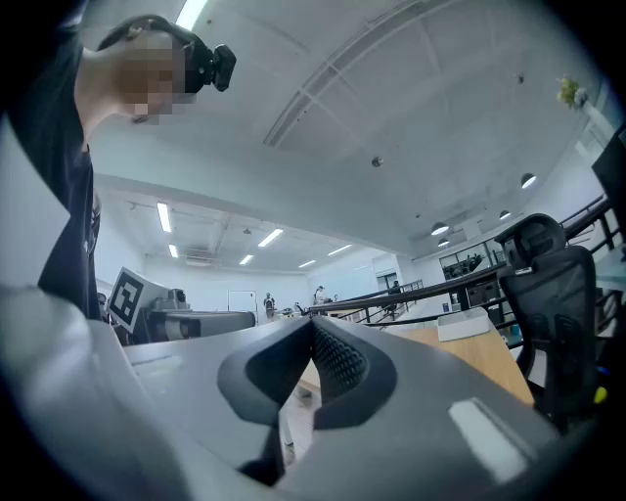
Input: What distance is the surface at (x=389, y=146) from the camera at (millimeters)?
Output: Approximately 2454 millimeters.
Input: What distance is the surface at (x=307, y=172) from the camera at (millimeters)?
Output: Approximately 2532 millimeters.
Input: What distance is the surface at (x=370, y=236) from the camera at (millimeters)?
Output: Approximately 3441 millimeters.
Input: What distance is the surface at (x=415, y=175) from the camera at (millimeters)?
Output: Approximately 3121 millimeters.
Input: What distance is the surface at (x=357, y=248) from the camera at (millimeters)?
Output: Approximately 5962 millimeters.
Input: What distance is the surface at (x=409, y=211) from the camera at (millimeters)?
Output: Approximately 4452 millimeters.
